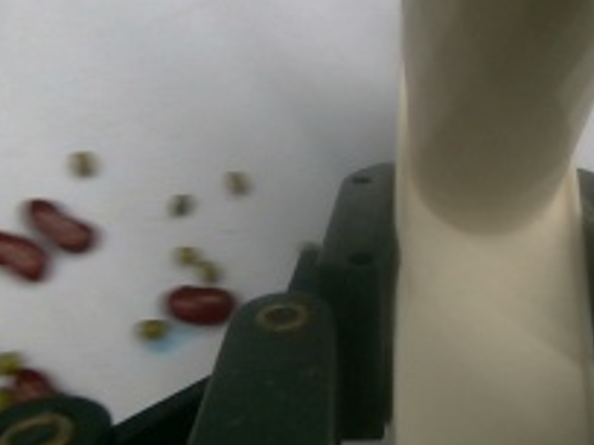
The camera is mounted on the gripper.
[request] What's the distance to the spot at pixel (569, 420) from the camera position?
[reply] 2.9 inches
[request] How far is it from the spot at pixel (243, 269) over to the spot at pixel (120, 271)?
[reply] 1.0 inches
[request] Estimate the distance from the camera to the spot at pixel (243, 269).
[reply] 6.2 inches
